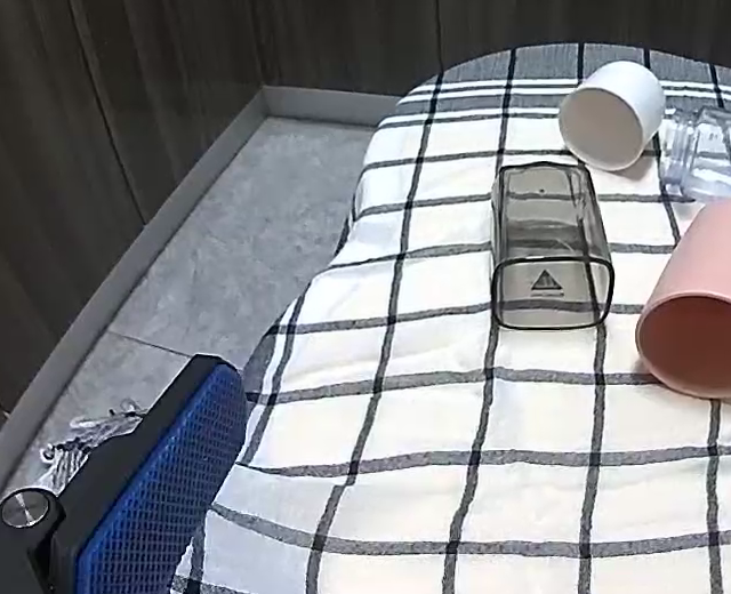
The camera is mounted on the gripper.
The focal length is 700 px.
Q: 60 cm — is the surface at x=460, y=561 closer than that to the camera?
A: yes
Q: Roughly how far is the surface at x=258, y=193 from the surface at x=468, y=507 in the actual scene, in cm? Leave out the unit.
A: 106.4
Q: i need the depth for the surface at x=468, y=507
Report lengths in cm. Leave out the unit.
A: 32.9
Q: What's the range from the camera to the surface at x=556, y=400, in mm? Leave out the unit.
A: 364
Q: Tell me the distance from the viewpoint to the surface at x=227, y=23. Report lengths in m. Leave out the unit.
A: 1.231
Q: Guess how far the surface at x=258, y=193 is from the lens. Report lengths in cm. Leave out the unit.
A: 132.1
